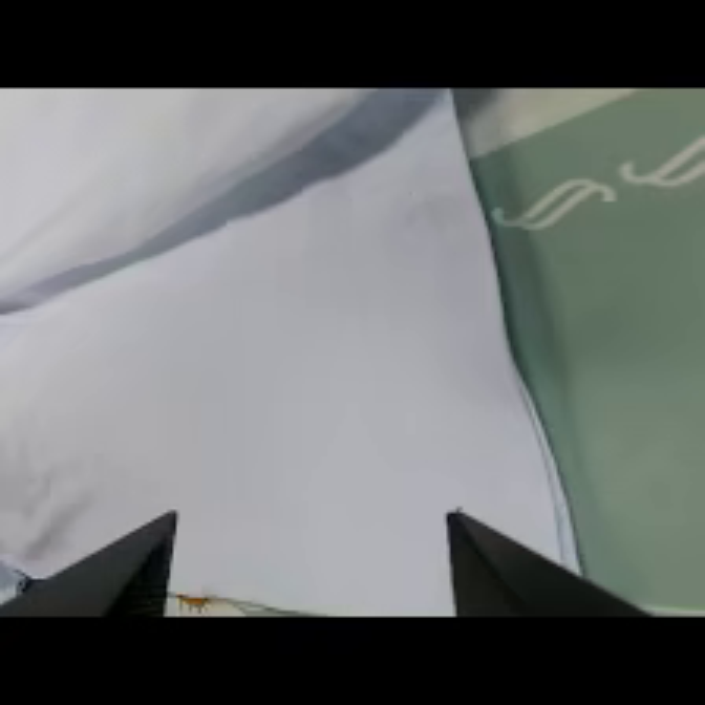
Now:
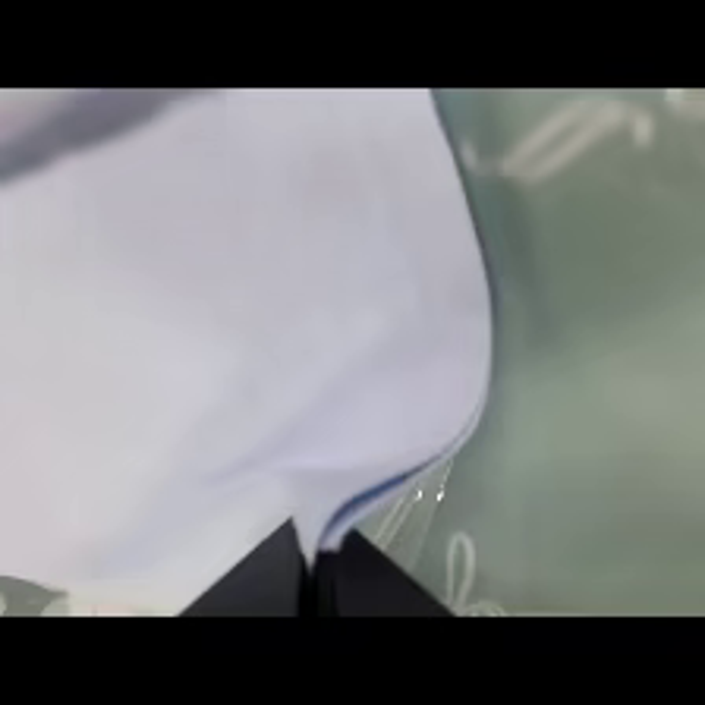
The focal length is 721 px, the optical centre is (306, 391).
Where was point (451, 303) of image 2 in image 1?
[477, 310]
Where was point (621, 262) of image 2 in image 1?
[601, 268]
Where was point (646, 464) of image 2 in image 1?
[631, 452]
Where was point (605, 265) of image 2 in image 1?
[589, 271]
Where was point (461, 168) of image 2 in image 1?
[485, 199]
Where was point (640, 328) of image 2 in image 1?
[618, 324]
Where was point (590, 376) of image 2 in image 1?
[582, 369]
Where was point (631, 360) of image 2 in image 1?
[612, 352]
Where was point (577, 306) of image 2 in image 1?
[570, 307]
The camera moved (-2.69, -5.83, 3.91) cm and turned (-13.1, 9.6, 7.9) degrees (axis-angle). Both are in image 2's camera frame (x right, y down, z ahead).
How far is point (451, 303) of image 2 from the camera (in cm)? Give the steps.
Match in image 1: (477, 310)
Lens distortion: small
Corrected for the turn = (477, 310) rotated by (13.1, -9.6, -7.9) degrees = (334, 124)
Parallax in y = 124 − 303 = -179 px
Pixels from centre = 124 − 391 = -267 px
Depth = (focal length × move down − pixels from centre × move ahead) / parallax = (721 × (-5.83) − (-267) × 3.91) / (-179) = (-4203.43 − (-1043.97)) / (-179) = -3159.46 / (-179) = 17.7 cm
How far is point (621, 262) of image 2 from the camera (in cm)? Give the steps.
Match in image 1: (601, 268)
Lens distortion: small
Corrected for the turn = (601, 268) rotated by (13.1, -9.6, -7.9) degrees = (452, 67)
Parallax in y = 67 − 262 = -195 px
Pixels from centre = 67 − 391 = -324 px
Depth = (focal length × move down − pixels from centre × move ahead) / parallax = (721 × (-5.83) − (-324) × 3.91) / (-195) = (-4203.43 − (-1266.84)) / (-195) = -2936.59 / (-195) = 15.1 cm
